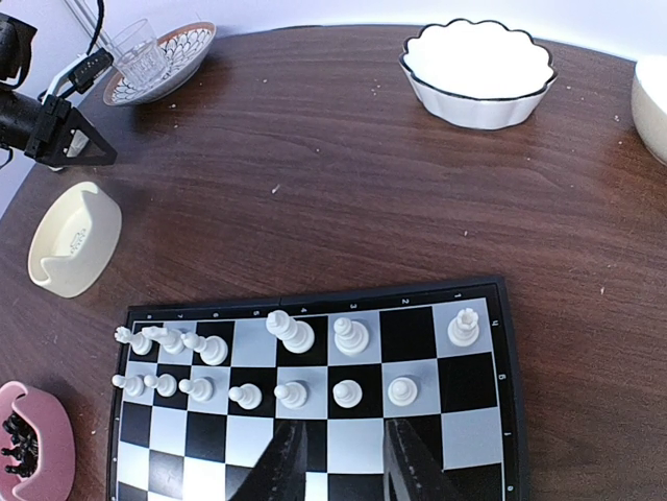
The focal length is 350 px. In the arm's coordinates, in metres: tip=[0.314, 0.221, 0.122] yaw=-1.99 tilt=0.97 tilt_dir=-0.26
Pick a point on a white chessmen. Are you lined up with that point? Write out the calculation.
White chessmen: at (295, 333)
Going straight down, the gripper lands at: (385, 436)
Error right in the image ≈ -0.043 m
Error up in the image ≈ 0.057 m
Image right, in the arm's axes = (cos(yaw), sin(yaw)) = (cos(-1.99), sin(-1.99)) = (-0.407, -0.913)
Image up, in the arm's axes = (-sin(yaw), cos(yaw)) = (0.913, -0.407)
Move = error right * image right + error up * image up = -0.043 * (-0.407, -0.913) + 0.057 * (0.913, -0.407) = (0.070, 0.016) m
Target = tip + move = (0.314, 0.221) + (0.070, 0.016) = (0.384, 0.237) m
Distance to move = sqrt(0.070^2 + 0.016^2) = 0.072 m
Lined up (within 0.02 m)? 0.072 >= 0.02, so no
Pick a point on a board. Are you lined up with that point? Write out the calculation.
Board: at (177, 448)
Going straight down, the gripper lands at: (385, 436)
Error right in the image ≈ -0.135 m
Error up in the image ≈ -0.015 m
Image right, in the arm's axes = (cos(yaw), sin(yaw)) = (cos(-1.99), sin(-1.99)) = (-0.407, -0.913)
Image up, in the arm's axes = (-sin(yaw), cos(yaw)) = (0.913, -0.407)
Move = error right * image right + error up * image up = -0.135 * (-0.407, -0.913) + (-0.015) * (0.913, -0.407) = (0.041, 0.129) m
Target = tip + move = (0.314, 0.221) + (0.041, 0.129) = (0.355, 0.350) m
Distance to move = sqrt(0.041^2 + 0.129^2) = 0.135 m
Lined up (within 0.02 m)? 0.135 >= 0.02, so no
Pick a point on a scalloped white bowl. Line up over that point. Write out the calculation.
Scalloped white bowl: at (480, 75)
Going straight down, the gripper lands at: (385, 436)
Error right in the image ≈ 0.121 m
Error up in the image ≈ 0.297 m
Image right, in the arm's axes = (cos(yaw), sin(yaw)) = (cos(-1.99), sin(-1.99)) = (-0.407, -0.913)
Image up, in the arm's axes = (-sin(yaw), cos(yaw)) = (0.913, -0.407)
Move = error right * image right + error up * image up = 0.121 * (-0.407, -0.913) + 0.297 * (0.913, -0.407) = (0.222, -0.231) m
Target = tip + move = (0.314, 0.221) + (0.222, -0.231) = (0.536, -0.010) m
Distance to move = sqrt(0.222^2 + (-0.231)^2) = 0.320 m
Lined up before the move (within 0.02 m)? 0.320 >= 0.02, so no
